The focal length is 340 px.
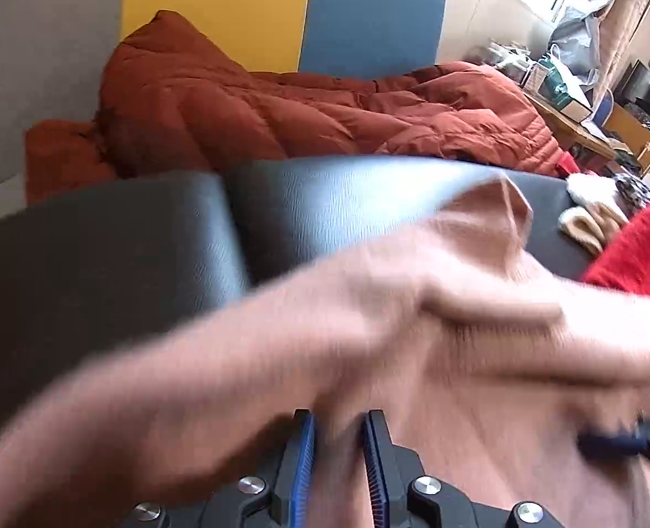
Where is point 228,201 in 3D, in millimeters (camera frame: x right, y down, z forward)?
(-68, -46, 236)

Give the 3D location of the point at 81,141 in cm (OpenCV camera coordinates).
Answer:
(-36.2, -20.6, 39.8)

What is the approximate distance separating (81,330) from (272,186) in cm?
16.6

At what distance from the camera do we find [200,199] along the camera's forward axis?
0.230 metres

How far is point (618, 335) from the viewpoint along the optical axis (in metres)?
0.158

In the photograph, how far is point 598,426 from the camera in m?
0.141

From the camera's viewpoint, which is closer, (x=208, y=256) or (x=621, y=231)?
(x=208, y=256)

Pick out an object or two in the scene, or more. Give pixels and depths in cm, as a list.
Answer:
- rust-red padded coat (289, 103): 41.8 cm
- pink knit sweater (484, 341): 14.5 cm

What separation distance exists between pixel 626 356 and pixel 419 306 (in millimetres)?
154

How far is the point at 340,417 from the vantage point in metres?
0.112

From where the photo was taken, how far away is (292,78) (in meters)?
0.624

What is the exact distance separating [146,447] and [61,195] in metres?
0.228

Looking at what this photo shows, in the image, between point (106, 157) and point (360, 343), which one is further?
point (106, 157)

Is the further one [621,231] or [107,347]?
[621,231]

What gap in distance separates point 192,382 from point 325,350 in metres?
0.047

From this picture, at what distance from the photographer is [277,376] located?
0.357 feet

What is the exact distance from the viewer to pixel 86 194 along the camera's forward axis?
216mm

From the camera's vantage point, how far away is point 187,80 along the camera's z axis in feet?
1.274
